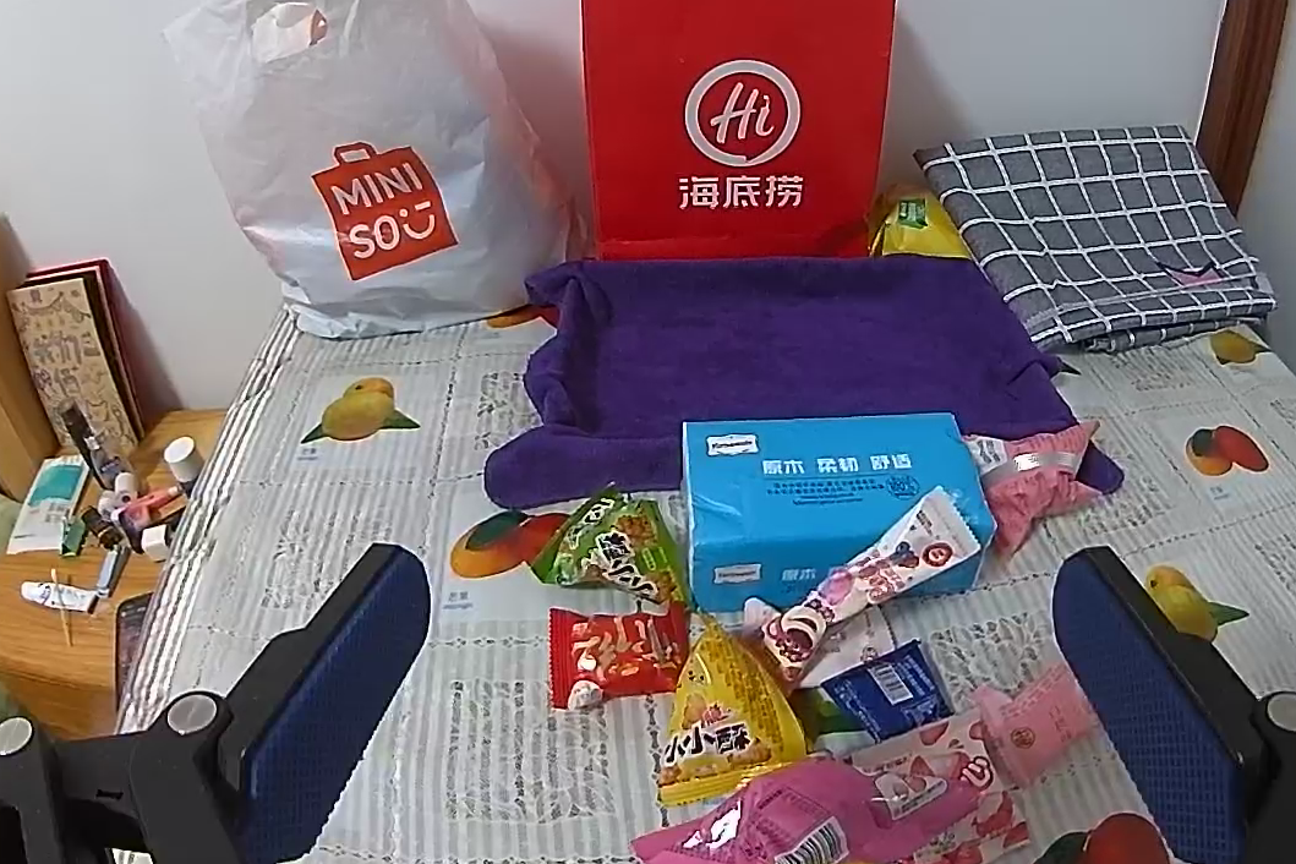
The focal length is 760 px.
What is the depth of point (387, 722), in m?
0.300
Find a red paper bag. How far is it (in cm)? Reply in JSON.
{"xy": [738, 64], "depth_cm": 51.1}
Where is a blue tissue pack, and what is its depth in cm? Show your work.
Pixel: (786, 501)
Opposite edges: (690, 519), (984, 500)
Size in the image = √((984 - 690)² + (519 - 500)²) = 295 px
Physical size ≈ 14.9 cm
Depth = focal length · physical size / size in the image = 760 · 14.9 / 295 = 38.4 cm
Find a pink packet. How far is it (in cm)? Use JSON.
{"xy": [813, 826], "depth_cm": 22.1}
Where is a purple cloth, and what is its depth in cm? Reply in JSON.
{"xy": [656, 345], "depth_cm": 55.5}
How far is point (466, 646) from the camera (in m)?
0.343
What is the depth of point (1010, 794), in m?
0.275
